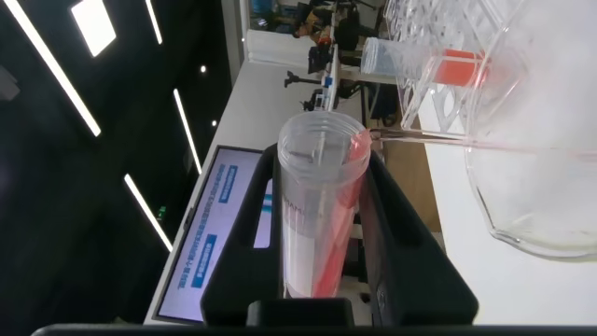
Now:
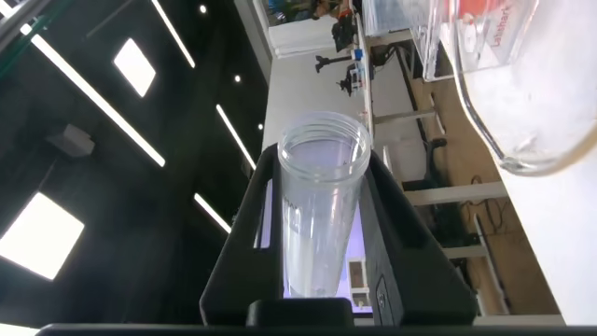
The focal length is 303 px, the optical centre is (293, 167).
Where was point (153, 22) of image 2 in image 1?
out of view
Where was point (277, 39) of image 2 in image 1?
[253, 44]
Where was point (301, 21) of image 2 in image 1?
[281, 33]
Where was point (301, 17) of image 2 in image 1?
[282, 30]
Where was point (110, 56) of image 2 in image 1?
[68, 2]
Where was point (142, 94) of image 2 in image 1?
[94, 54]
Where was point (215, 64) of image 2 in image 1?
[183, 48]
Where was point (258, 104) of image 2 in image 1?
[218, 100]
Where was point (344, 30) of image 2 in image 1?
[320, 55]
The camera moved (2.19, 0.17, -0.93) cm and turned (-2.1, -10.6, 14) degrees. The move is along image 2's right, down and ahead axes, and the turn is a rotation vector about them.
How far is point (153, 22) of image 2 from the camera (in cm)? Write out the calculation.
In image 1: out of view, so can't triangulate
Estimated depth ≈ 420.3 cm
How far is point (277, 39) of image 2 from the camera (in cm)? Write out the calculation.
In image 1: (253, 44)
Lens distortion: small
Without the rotation = (253, 44) rotated by (2.1, 10.6, -14) degrees = (279, 40)
Shift in x = 279 - 277 = 2 px, too small to triangulate
Estimated depth ≈ 463.3 cm
